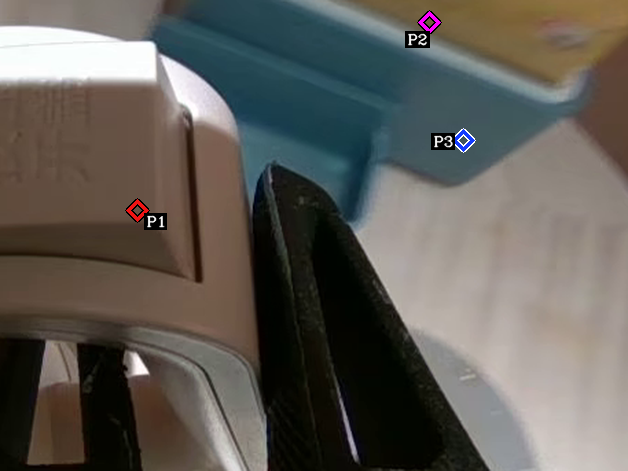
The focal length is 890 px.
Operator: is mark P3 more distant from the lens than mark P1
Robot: yep
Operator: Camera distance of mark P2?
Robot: That's 0.350 meters.
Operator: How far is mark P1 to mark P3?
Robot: Roughly 0.336 meters.
